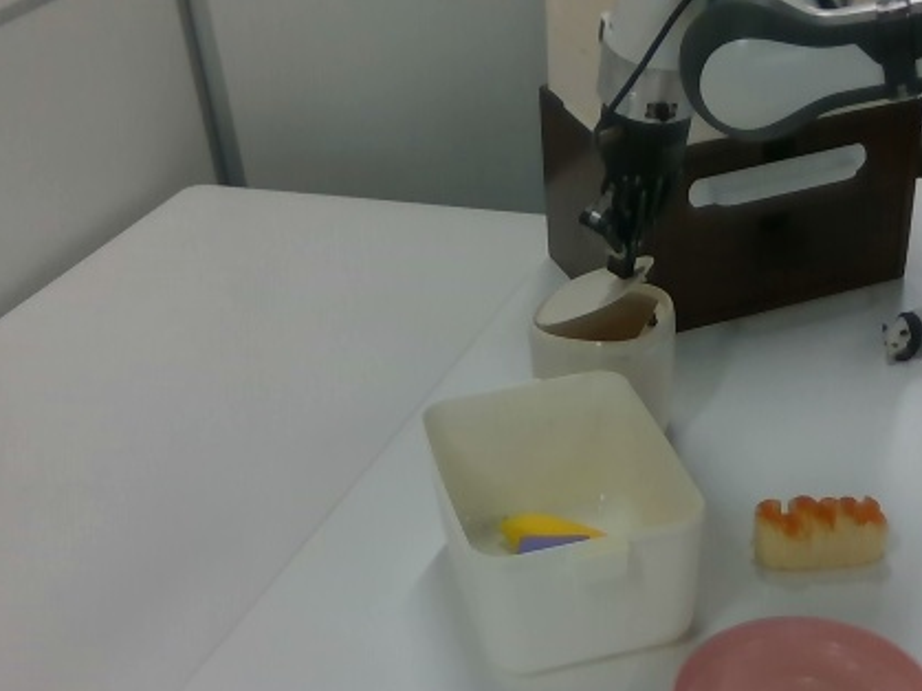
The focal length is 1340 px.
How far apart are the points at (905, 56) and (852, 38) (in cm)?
3.7
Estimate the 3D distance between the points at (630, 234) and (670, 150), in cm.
10.0
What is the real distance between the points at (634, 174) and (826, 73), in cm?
23.6
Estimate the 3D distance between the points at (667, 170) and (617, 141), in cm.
5.0
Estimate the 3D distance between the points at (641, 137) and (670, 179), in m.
0.111
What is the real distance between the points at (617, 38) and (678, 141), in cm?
10.6
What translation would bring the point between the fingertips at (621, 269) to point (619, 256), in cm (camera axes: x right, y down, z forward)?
-0.4, -0.7, -2.8
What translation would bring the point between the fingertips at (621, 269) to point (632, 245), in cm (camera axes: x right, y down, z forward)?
0.7, -1.4, -3.9
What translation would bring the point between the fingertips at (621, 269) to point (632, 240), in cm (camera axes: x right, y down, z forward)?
0.7, -1.7, -4.4
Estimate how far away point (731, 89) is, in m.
0.922
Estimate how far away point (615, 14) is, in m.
1.029
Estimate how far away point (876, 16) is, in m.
0.886
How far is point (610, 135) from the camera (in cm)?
110.1
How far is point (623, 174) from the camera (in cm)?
111.7
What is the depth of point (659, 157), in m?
1.100
